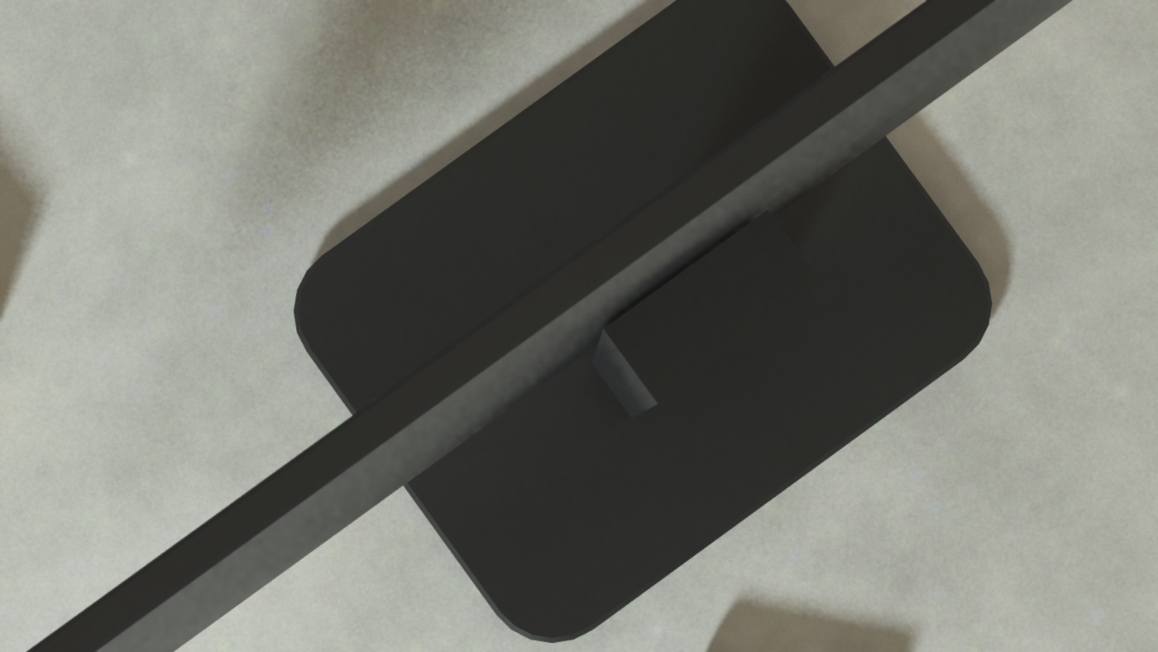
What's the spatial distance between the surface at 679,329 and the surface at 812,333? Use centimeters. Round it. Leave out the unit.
28
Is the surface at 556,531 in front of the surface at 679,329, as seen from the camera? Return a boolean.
False
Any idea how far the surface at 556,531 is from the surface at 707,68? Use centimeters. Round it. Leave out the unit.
18
